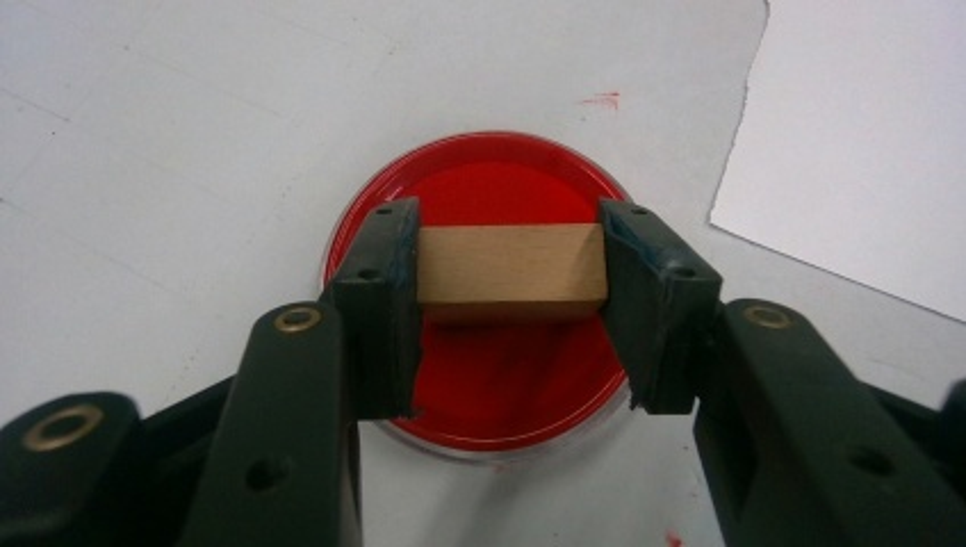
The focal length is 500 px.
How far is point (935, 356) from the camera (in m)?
0.115
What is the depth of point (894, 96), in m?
0.134
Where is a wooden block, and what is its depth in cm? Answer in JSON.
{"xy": [504, 274], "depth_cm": 8.7}
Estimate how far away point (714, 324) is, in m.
0.073
